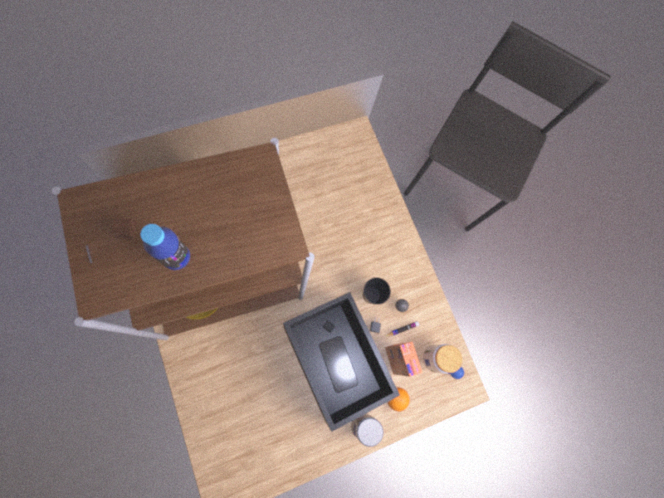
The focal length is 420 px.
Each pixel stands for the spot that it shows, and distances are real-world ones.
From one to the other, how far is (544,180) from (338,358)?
179.0cm

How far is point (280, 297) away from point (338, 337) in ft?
0.70

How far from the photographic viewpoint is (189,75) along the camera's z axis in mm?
2309

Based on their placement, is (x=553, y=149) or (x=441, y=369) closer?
(x=441, y=369)

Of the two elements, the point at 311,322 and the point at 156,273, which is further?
the point at 311,322

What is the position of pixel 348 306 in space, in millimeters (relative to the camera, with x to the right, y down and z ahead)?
(46, 165, 1190)

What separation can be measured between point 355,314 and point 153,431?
49.92 inches

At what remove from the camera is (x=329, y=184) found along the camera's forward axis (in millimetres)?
1405

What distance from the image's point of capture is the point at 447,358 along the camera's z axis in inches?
46.44

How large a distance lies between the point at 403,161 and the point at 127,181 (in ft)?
5.76

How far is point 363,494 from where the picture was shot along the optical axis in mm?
1864

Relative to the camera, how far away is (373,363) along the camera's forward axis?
1.19 meters

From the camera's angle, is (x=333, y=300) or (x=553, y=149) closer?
(x=333, y=300)

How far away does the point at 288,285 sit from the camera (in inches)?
40.45

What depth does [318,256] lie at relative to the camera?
1.34 meters

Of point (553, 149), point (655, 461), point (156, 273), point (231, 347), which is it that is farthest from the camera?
point (553, 149)

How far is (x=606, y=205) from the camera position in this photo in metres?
2.38

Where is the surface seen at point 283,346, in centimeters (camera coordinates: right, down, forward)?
(-14.6, 29.3, 125.4)

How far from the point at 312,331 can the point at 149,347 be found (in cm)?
104.0

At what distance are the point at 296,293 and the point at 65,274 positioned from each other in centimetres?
133.8

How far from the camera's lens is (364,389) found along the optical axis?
1.24 m

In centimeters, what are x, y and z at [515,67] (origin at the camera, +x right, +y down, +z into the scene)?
(74.9, -73.9, 169.9)

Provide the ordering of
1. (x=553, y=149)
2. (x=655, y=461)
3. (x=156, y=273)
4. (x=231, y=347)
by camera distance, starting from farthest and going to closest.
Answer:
1. (x=553, y=149)
2. (x=655, y=461)
3. (x=231, y=347)
4. (x=156, y=273)
